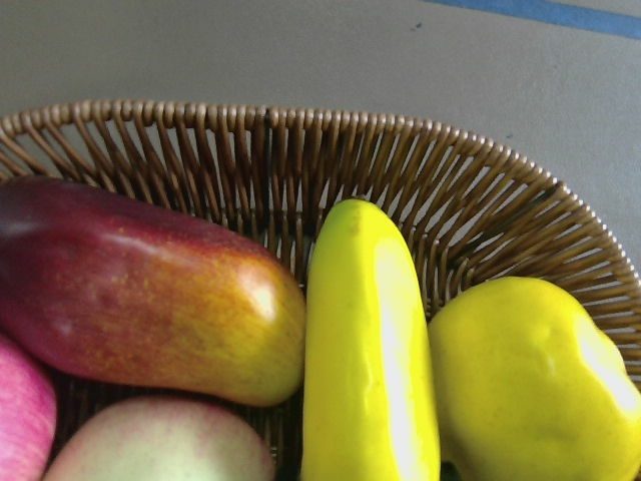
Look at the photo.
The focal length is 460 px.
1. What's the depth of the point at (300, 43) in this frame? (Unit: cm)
20.3 centimetres
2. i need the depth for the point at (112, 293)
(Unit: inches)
5.4 inches
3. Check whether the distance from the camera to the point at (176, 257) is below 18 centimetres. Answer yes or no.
Yes
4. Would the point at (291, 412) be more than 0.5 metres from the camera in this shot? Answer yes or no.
No
